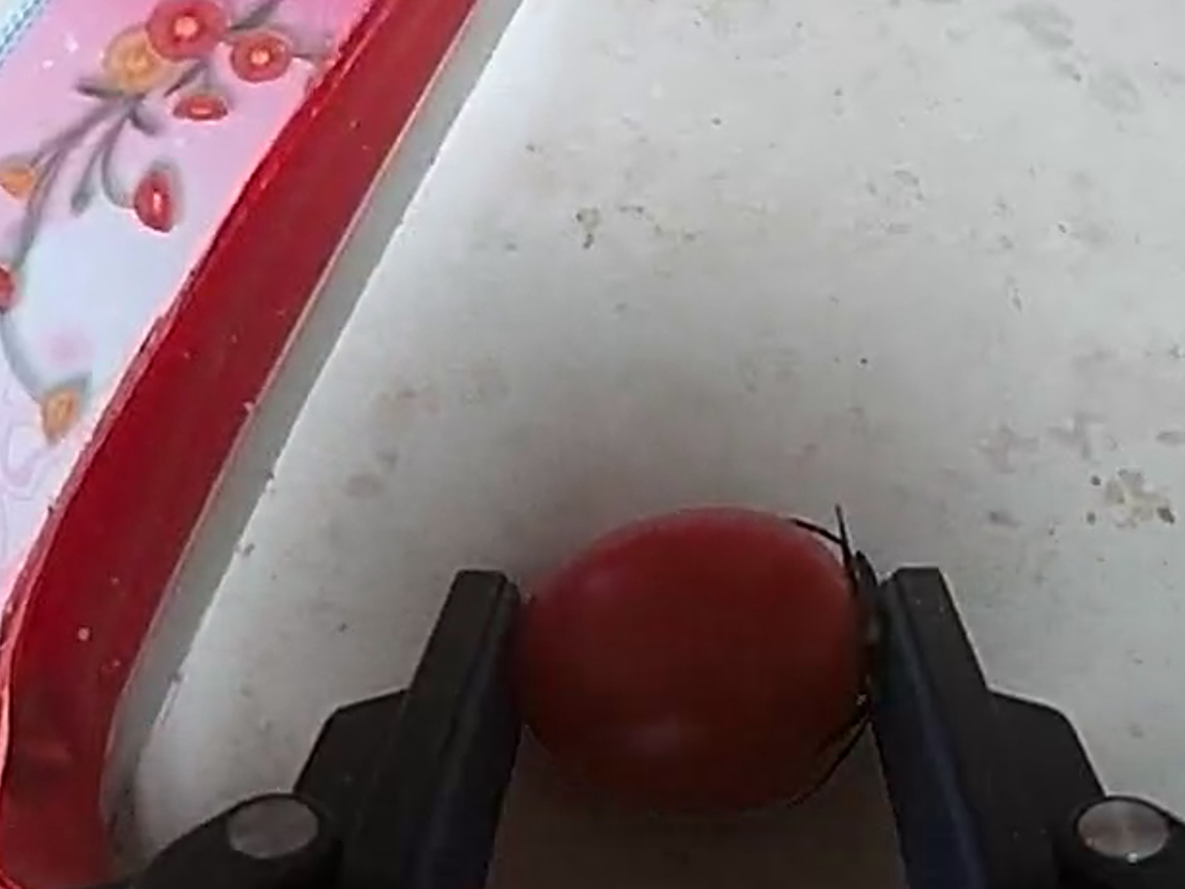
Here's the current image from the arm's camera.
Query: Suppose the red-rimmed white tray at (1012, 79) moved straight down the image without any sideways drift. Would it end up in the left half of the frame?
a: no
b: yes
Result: a
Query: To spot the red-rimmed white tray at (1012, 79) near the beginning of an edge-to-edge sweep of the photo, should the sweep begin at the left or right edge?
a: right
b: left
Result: a
